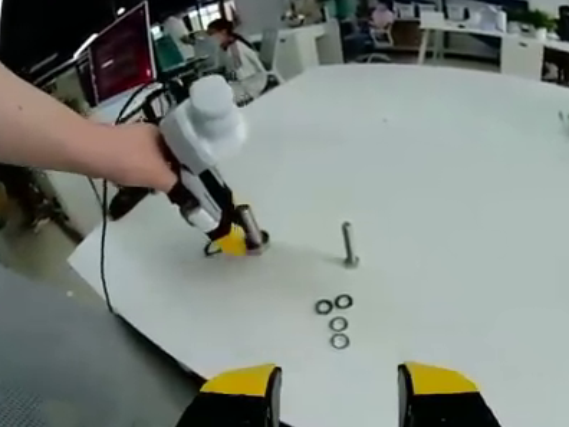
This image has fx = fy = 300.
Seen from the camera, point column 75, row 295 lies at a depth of 43.6 cm.
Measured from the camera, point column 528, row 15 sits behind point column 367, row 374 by 162.2 cm.
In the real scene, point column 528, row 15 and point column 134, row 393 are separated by 383.8 cm, point to point.
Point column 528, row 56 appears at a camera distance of 183.3 cm.
